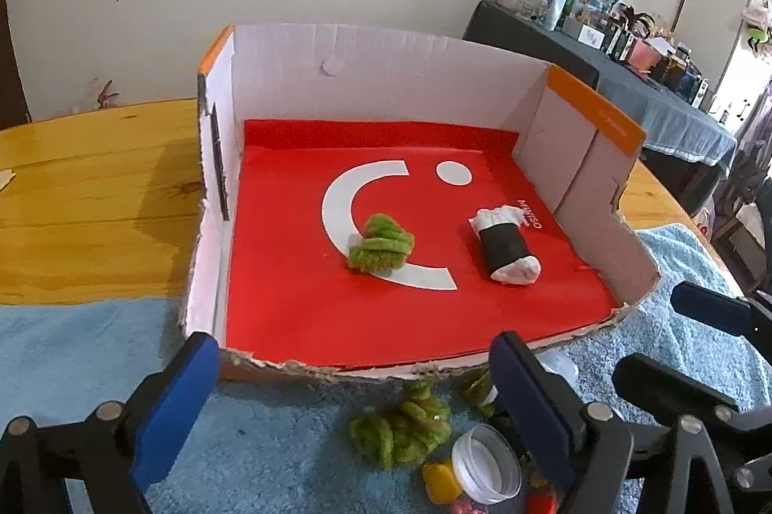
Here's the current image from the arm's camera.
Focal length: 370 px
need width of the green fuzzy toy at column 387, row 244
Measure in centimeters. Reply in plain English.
The width of the green fuzzy toy at column 387, row 244 is 2.8cm.
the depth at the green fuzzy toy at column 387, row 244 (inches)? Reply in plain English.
Relative to the camera, the green fuzzy toy at column 387, row 244 sits at a depth of 8.1in.
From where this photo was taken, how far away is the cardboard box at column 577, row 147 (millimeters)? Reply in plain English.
The cardboard box at column 577, row 147 is at a depth of 258mm.
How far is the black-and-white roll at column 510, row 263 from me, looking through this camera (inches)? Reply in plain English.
Along the camera's viewing axis, the black-and-white roll at column 510, row 263 is 8.5in out.
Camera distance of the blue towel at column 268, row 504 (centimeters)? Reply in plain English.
Measured from the camera, the blue towel at column 268, row 504 is 12.6cm away.
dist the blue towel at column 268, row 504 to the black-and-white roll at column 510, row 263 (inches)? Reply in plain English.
The distance from the blue towel at column 268, row 504 to the black-and-white roll at column 510, row 263 is 7.5in.
